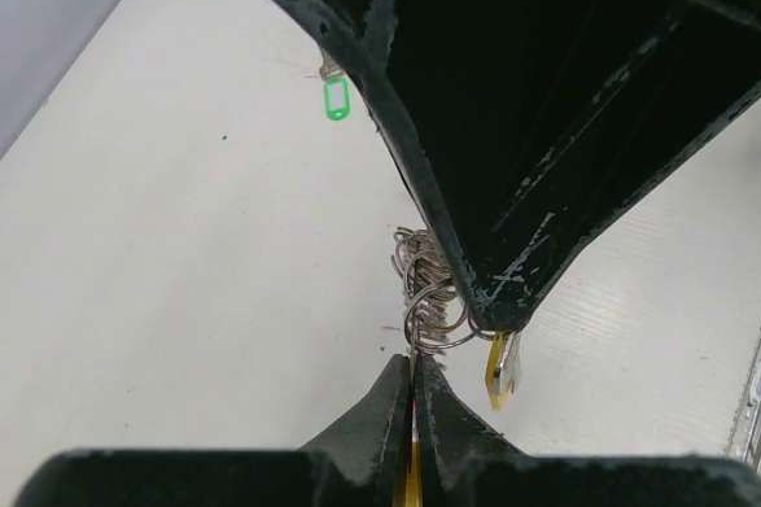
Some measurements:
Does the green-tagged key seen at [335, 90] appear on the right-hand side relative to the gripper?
No

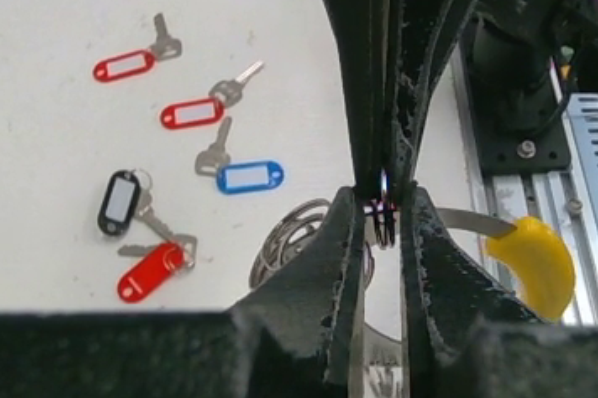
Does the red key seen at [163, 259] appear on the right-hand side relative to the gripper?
No

